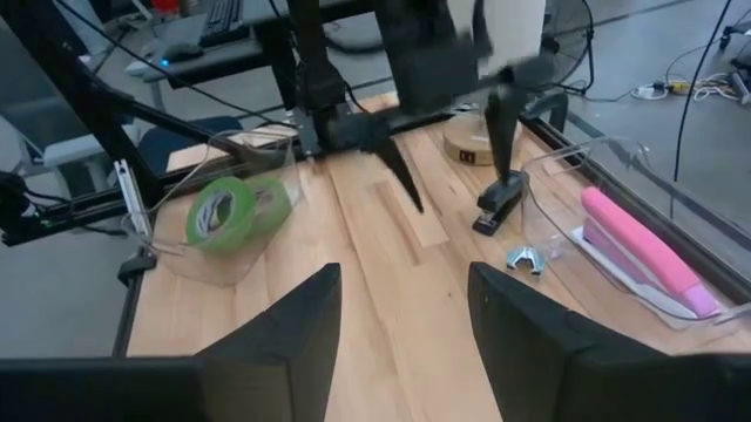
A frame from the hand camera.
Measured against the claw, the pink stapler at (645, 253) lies right.
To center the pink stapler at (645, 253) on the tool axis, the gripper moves 291 mm to the right and 132 mm down.
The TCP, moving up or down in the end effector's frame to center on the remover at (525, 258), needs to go 175 mm down.
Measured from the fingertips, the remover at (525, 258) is 434 mm away.
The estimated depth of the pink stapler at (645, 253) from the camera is 416 mm.
